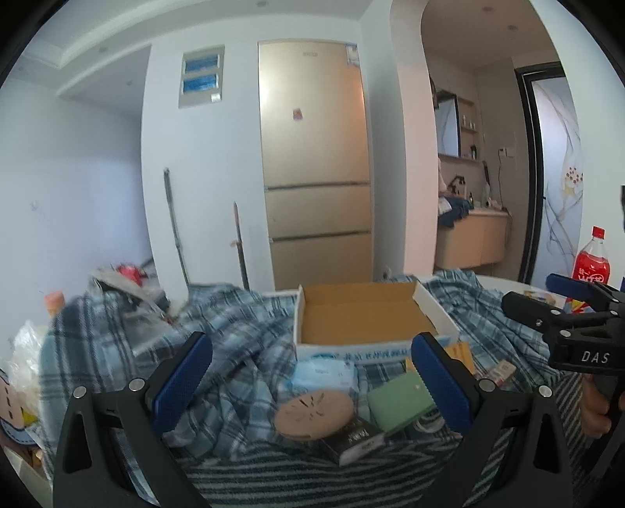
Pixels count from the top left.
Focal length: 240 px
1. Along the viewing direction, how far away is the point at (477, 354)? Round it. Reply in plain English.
The distance from the camera to the point at (477, 354) is 29 centimetres.
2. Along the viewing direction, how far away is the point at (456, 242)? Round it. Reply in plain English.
The distance from the camera to the point at (456, 242) is 139 centimetres.
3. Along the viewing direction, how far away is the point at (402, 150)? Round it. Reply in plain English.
The distance from the camera to the point at (402, 150) is 122 centimetres.
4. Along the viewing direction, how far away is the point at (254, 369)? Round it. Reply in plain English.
The distance from the camera to the point at (254, 369) is 28 centimetres.
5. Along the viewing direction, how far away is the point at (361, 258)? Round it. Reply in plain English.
The distance from the camera to the point at (361, 258) is 124 centimetres.
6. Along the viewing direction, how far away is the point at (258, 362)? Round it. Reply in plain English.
The distance from the camera to the point at (258, 362) is 32 centimetres.
